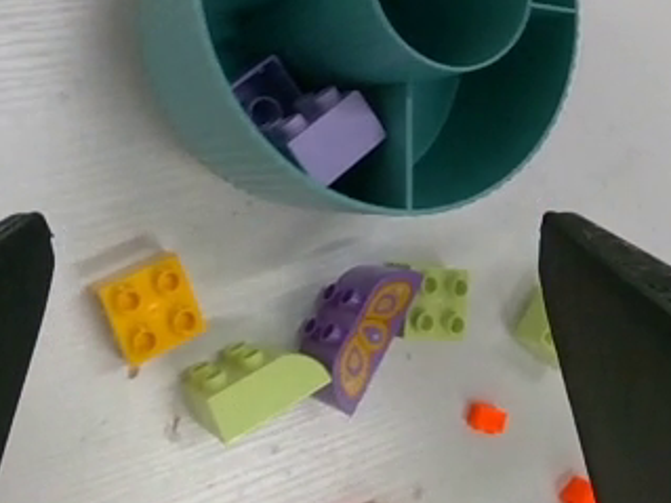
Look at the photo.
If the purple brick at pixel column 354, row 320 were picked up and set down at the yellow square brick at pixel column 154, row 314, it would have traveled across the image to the left.
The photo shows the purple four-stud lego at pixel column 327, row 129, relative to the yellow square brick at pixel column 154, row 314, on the right.
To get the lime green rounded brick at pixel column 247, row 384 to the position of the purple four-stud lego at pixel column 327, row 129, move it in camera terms 2.9 cm right, 9.3 cm up and 3.7 cm back.
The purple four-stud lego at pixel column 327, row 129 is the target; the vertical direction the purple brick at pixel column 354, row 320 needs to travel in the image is up.
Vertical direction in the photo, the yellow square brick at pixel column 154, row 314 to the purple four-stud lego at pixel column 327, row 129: up.
